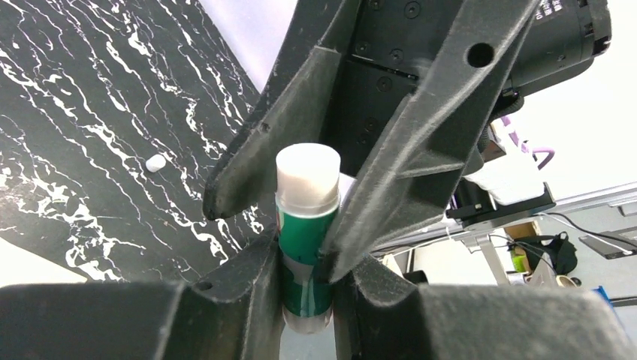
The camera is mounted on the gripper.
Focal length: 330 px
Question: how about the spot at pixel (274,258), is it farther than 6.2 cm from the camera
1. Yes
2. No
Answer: 1

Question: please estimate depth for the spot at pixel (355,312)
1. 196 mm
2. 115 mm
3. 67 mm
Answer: 3

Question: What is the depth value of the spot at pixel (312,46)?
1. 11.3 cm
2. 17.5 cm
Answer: 1

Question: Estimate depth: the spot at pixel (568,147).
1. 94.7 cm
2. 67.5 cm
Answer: 2

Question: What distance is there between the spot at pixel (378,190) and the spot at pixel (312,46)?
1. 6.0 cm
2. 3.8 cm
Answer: 1

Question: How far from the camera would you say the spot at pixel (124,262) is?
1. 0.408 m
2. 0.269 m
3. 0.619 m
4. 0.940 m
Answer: 1

